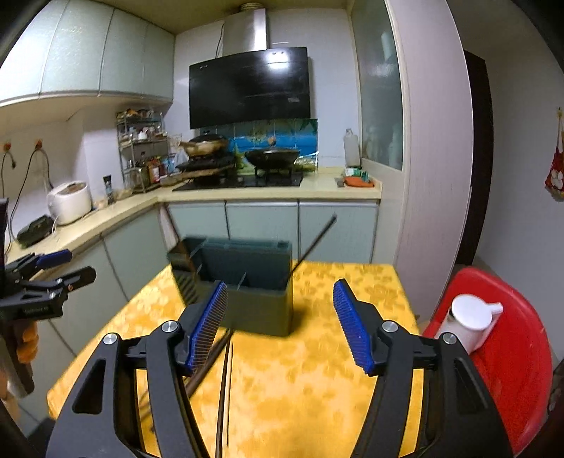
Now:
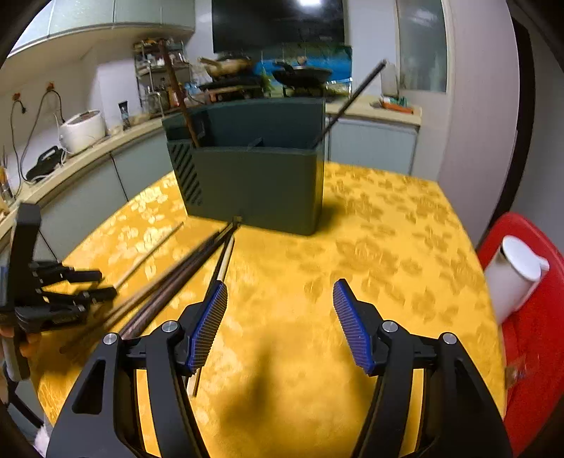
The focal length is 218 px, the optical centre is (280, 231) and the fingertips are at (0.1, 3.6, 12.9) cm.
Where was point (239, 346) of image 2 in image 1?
[248, 415]
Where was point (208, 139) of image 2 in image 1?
[205, 272]
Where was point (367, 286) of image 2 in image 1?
[327, 372]
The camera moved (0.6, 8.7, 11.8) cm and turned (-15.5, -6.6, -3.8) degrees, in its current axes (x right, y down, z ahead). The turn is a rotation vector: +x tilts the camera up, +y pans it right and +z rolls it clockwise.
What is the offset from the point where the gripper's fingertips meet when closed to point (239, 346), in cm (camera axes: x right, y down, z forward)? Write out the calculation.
In image 1: (248, 415)
Lens distortion: too large to triangulate
Depth by eye: about 16.8 cm
Right of the camera: about -3.5 cm
Down from the camera: about 10.0 cm
From the fingertips = (right, down, depth) - fingertips = (-3.5, 10.0, 16.8) - (0.1, 3.6, 12.9) = (-3.6, 6.4, 3.9) cm
Would closing now pinch that exact spot? no
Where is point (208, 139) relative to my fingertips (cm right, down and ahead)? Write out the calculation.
In image 1: (205, 272)
Lens distortion: too large to triangulate
Depth by eye: about 27.3 cm
Right of the camera: about -10.0 cm
Down from the camera: about -12.8 cm
From the fingertips = (right, down, depth) - fingertips = (-10.0, -12.8, 27.3) - (0.1, 3.6, 12.9) = (-10.1, -16.4, 14.4) cm
Would closing now pinch that exact spot? no
